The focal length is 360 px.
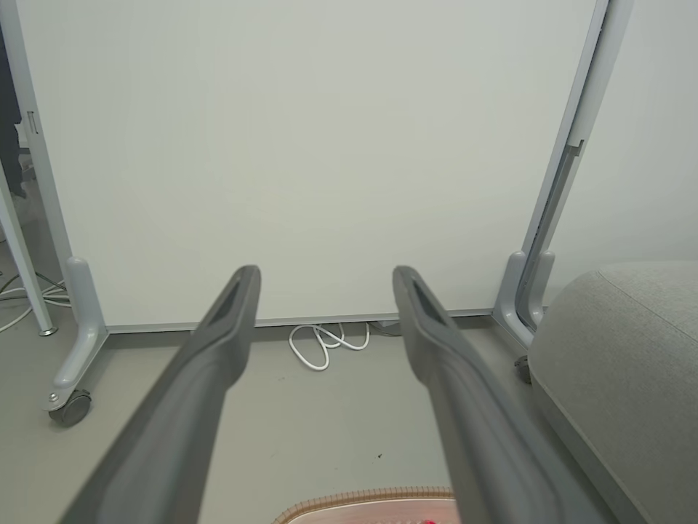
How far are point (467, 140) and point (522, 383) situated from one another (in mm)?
539

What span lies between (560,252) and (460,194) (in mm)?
329

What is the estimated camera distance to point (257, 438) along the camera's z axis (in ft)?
2.04

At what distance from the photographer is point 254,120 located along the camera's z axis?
0.60m

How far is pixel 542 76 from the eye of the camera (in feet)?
2.14

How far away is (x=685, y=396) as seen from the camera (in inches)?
15.68

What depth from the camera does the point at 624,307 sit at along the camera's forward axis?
49.9cm

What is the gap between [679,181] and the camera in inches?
31.97

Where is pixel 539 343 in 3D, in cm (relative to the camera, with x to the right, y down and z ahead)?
(34.3, 14.7, 64.4)

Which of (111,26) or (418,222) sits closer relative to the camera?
(111,26)

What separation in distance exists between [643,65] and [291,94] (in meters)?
0.68

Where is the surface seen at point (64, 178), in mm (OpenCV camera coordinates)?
(-494, -145, 585)

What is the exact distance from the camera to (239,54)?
549 millimetres

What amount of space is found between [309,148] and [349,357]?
0.47m

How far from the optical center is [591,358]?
526 millimetres

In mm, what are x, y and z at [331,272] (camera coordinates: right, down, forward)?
(-38, 23, 773)

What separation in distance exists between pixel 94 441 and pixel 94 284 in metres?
0.29

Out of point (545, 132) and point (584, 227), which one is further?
point (584, 227)

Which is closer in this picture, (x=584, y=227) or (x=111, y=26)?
(x=111, y=26)

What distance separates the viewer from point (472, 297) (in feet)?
2.89

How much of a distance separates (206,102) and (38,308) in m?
0.64
